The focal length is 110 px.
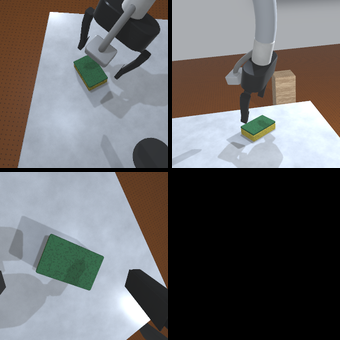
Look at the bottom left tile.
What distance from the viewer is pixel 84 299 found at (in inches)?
8.07

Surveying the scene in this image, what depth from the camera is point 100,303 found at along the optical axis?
218 millimetres

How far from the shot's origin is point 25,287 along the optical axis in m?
0.163

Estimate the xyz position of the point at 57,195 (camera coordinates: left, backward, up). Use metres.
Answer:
(0.044, -0.170, 0.095)

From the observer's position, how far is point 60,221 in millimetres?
176

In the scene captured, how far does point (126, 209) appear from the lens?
0.218 m

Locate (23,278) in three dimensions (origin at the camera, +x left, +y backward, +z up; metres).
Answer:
(0.100, -0.160, -0.037)

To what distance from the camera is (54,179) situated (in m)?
0.167

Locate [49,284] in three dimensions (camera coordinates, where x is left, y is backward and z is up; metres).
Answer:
(0.061, -0.178, -0.050)

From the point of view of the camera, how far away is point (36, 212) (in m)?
0.160

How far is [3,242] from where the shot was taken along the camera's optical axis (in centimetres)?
14.6

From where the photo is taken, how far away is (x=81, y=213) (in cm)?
18.8
